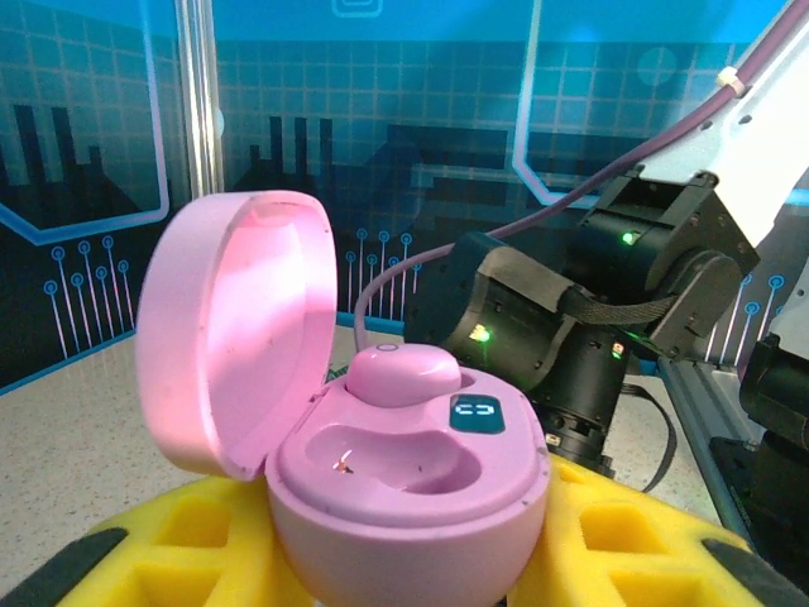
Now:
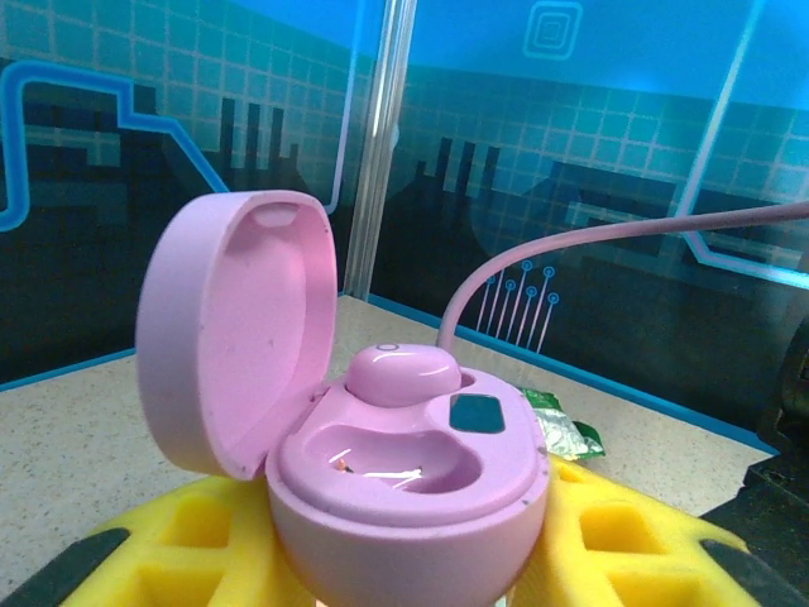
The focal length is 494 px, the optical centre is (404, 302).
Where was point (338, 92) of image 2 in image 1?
[137, 81]
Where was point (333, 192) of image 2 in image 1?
[160, 194]
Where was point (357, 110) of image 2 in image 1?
[167, 98]
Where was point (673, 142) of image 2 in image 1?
[496, 89]
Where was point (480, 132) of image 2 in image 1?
[308, 104]
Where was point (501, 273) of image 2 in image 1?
[360, 249]
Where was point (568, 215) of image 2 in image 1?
[412, 178]
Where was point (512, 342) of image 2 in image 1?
[386, 316]
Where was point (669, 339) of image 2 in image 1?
hidden
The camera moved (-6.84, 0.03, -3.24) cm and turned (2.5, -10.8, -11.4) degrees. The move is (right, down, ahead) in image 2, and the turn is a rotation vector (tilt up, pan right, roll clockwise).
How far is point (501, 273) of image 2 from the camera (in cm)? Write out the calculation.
Same point in image 1: (360, 249)
Lens distortion: small
With the camera's turn undone = (360, 249) rotated by (-2.5, 10.8, 11.4) degrees = (462, 272)
Parallax in x = 462 - 501 = -39 px
Pixels from centre = 462 - 404 = 58 px
Depth = (focal length * move right - pixels from centre * move ahead) / parallax = (494 * (-6.84) - 58 * (-3.24)) / (-39) = (-3378.96 - (-187.92)) / (-39) = -3191.04 / (-39) = 81.8 cm
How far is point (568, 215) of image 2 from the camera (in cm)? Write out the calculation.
Same point in image 1: (412, 178)
Lens distortion: small
With the camera's turn undone = (412, 178) rotated by (-2.5, 10.8, 11.4) degrees = (528, 211)
Parallax in x = 528 - 568 = -40 px
Pixels from centre = 528 - 404 = 124 px
Depth = (focal length * move right - pixels from centre * move ahead) / parallax = (494 * (-6.84) - 124 * (-3.24)) / (-40) = (-3378.96 - (-401.76)) / (-40) = -2977.2 / (-40) = 74.4 cm
